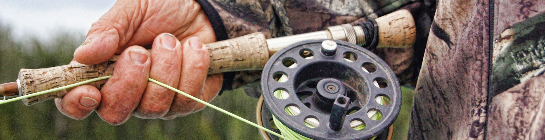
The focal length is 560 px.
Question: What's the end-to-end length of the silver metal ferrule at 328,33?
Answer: Approx. 3.4in.

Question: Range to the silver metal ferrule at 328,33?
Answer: Approx. 19.9in.

